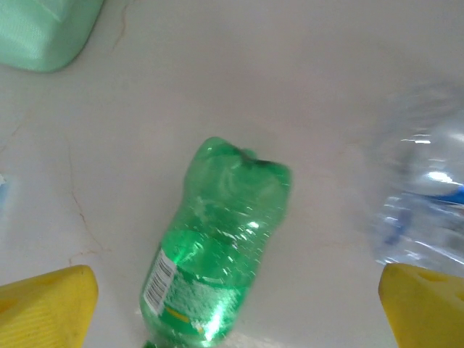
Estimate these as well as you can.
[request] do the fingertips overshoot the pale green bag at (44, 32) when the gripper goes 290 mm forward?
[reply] Yes
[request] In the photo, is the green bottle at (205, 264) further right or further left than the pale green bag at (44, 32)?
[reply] Right
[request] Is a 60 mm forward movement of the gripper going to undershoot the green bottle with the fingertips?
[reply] No
